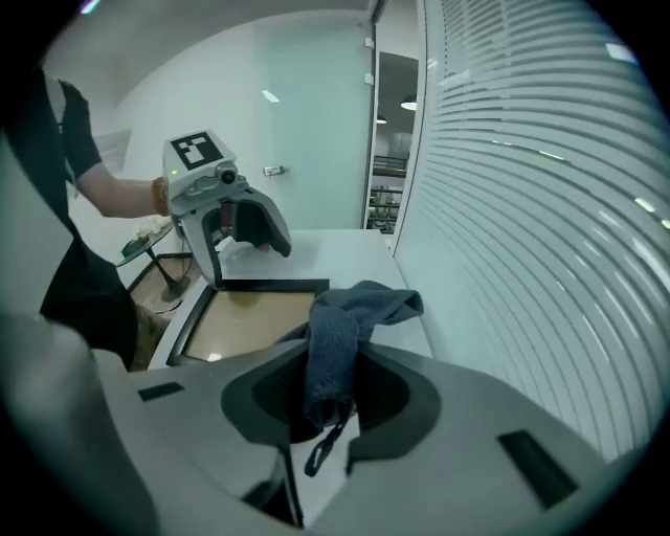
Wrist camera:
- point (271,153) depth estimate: 107.3 cm.
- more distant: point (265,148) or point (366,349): Point (265,148).
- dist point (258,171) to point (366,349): 150.9 cm.
